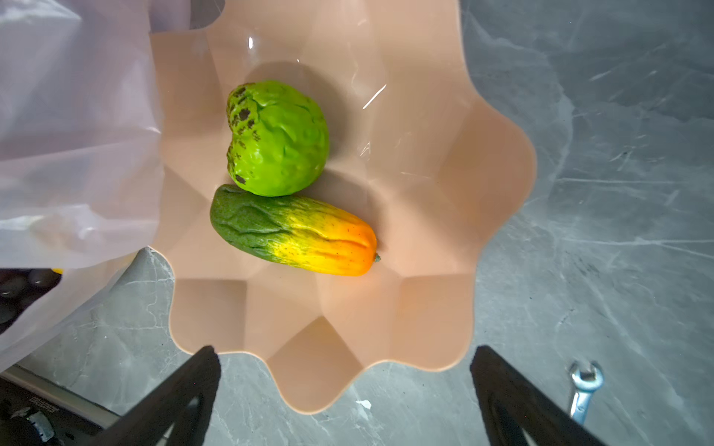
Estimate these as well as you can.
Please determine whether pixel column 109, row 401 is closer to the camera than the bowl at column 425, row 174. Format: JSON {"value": false}
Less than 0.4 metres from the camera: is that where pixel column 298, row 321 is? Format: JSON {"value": true}
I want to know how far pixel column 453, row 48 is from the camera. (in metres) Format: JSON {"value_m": 0.133}
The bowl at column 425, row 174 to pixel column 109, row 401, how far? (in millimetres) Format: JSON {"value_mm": 423}
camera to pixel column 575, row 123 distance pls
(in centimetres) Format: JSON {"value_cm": 16.8}
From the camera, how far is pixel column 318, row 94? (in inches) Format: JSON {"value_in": 7.4}
